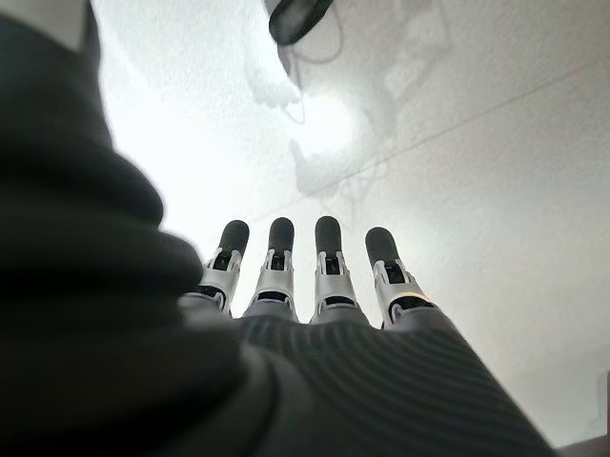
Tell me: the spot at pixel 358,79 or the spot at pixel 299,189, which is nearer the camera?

The spot at pixel 358,79 is nearer the lens.

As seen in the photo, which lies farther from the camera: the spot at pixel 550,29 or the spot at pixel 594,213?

Farther: the spot at pixel 594,213

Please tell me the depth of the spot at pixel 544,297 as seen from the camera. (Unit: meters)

I'd estimate 0.656 m.

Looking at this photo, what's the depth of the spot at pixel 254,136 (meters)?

About 0.577 m.

